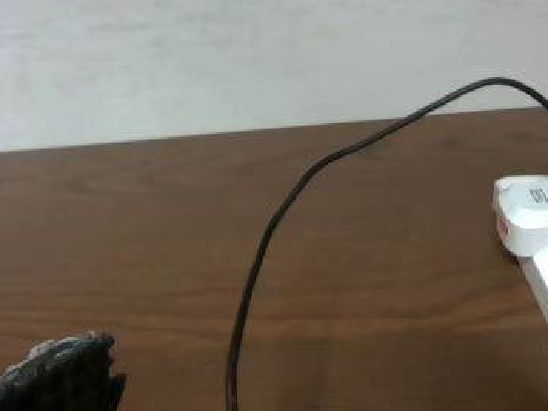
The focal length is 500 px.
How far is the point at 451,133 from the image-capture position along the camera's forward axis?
0.537 meters

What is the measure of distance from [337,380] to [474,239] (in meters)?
0.163

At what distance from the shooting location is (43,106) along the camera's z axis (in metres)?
0.664

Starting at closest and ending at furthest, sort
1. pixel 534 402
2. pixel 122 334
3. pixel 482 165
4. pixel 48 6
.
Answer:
pixel 534 402 < pixel 122 334 < pixel 482 165 < pixel 48 6

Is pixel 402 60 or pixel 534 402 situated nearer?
pixel 534 402

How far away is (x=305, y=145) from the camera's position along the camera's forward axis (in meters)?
0.577

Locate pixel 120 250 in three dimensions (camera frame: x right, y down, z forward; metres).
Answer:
(-0.131, 0.039, 0.462)

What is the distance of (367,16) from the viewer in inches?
21.41

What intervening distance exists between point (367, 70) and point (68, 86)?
36.3cm

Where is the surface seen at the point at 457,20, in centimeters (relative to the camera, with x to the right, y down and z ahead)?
(20.5, -20.7, 52.9)

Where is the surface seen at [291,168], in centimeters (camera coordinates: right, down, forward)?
(2.1, -3.9, 53.4)

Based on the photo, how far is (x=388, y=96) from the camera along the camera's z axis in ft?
1.932

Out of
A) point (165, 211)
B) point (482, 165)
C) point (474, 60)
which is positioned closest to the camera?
point (482, 165)

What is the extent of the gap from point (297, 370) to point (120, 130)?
457 millimetres

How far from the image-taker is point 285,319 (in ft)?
1.139

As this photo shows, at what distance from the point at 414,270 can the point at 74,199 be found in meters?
0.379

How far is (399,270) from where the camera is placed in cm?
36.3

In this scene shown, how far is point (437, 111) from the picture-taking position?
587mm

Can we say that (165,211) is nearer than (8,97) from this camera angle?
Yes

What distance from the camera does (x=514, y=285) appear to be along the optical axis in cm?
32.6

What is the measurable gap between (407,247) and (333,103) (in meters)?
0.273

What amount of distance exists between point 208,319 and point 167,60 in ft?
1.172
